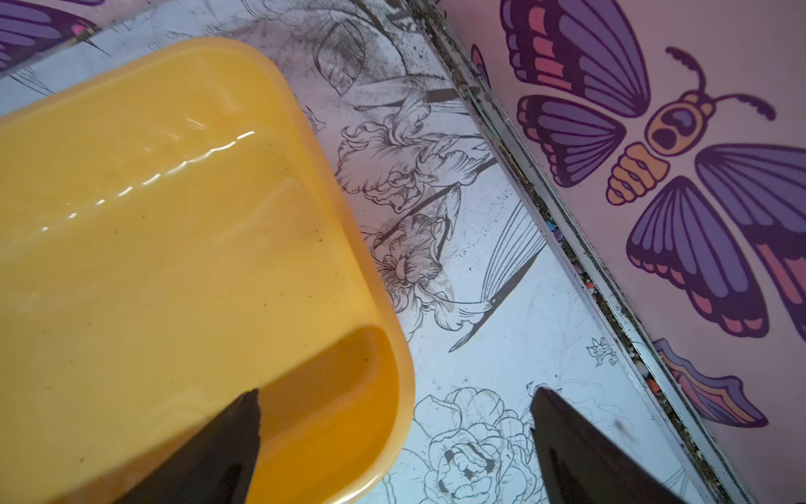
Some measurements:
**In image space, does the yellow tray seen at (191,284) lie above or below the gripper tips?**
Above

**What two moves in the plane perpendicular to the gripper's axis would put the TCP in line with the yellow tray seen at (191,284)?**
15.4 cm to the left and 3.0 cm down

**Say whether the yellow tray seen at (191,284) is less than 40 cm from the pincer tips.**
Yes

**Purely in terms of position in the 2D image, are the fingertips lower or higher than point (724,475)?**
Higher

